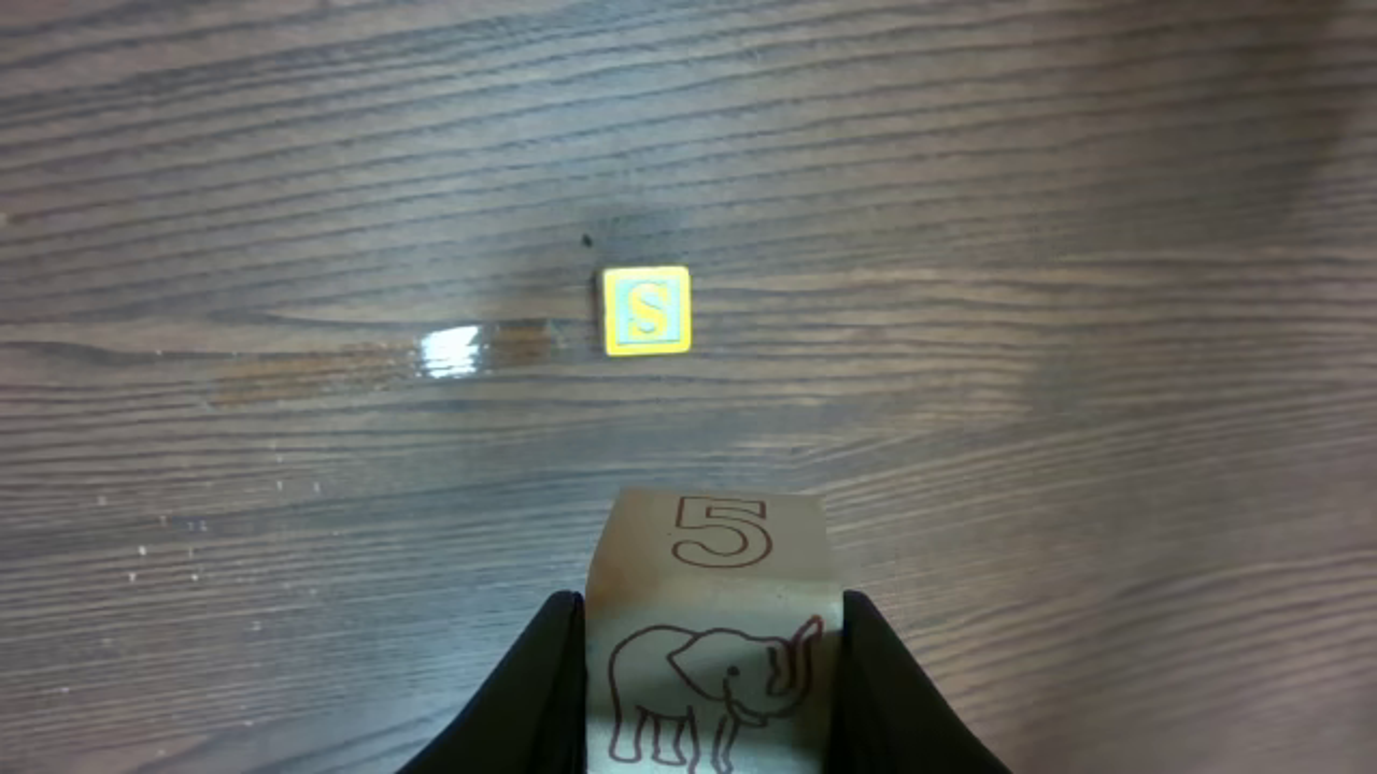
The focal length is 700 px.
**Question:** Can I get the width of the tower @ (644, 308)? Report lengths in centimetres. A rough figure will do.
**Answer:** Just about 3 cm.

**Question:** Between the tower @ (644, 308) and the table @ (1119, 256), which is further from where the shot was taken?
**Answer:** I'd go with the table.

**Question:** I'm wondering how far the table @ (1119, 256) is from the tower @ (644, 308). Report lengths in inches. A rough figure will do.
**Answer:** It's about 9 in.

